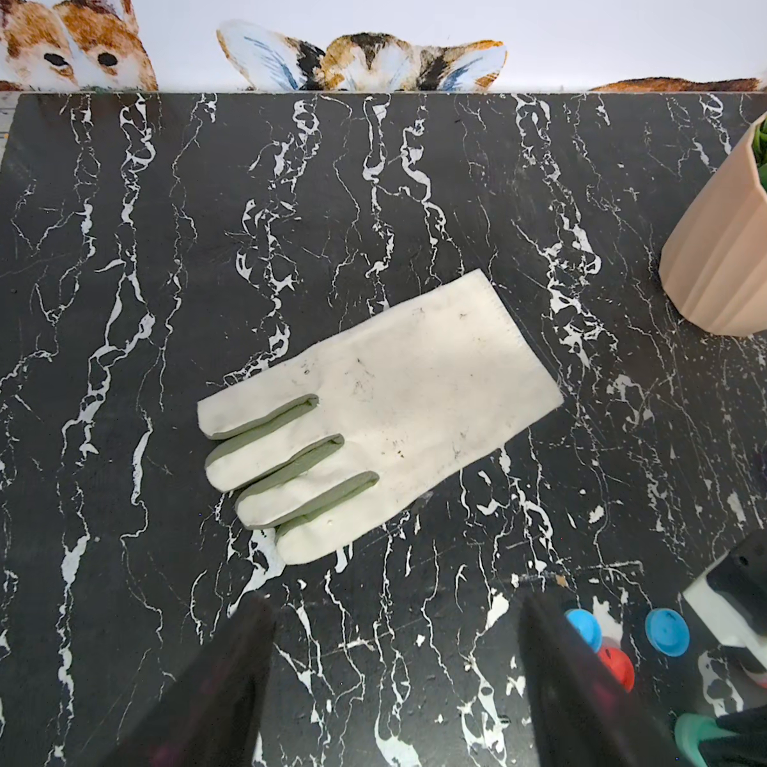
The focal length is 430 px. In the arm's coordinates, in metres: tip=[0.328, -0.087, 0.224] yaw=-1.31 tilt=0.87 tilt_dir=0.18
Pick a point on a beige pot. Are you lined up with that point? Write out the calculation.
Beige pot: pixel (748, 275)
Spot straight below the gripper: (371, 583)
Error right in the picture ≈ 0.260 m
Error up in the picture ≈ 0.186 m
Picture right, in the arm's axes = (cos(yaw), sin(yaw)) = (cos(-1.31), sin(-1.31)) = (0.258, -0.966)
Picture up, in the arm's axes = (-sin(yaw), cos(yaw)) = (0.966, 0.258)
Move = error right · picture right + error up · picture up = 0.260 · (0.258, -0.966) + 0.186 · (0.966, 0.258) = (0.247, -0.203) m
Goal = tip + move = (0.328, -0.087) + (0.247, -0.203) = (0.575, -0.290) m
Length of the move = √(0.247² + (-0.203)²) = 0.320 m
Lined up (within 0.02 m)? 0.320 ≥ 0.02, so no
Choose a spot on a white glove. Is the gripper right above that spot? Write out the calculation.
White glove: pixel (403, 397)
Spot straight below the gripper: (371, 583)
Error right in the picture ≈ 0.021 m
Error up in the picture ≈ 0.121 m
Picture right, in the arm's axes = (cos(yaw), sin(yaw)) = (cos(-1.31), sin(-1.31)) = (0.258, -0.966)
Picture up, in the arm's axes = (-sin(yaw), cos(yaw)) = (0.966, 0.258)
Move = error right · picture right + error up · picture up = 0.021 · (0.258, -0.966) + 0.121 · (0.966, 0.258) = (0.122, 0.011) m
Goal = tip + move = (0.328, -0.087) + (0.122, 0.011) = (0.450, -0.076) m
Length of the move = √(0.122² + 0.011²) = 0.122 m
Lined up (within 0.02 m)? 0.122 ≥ 0.02, so no
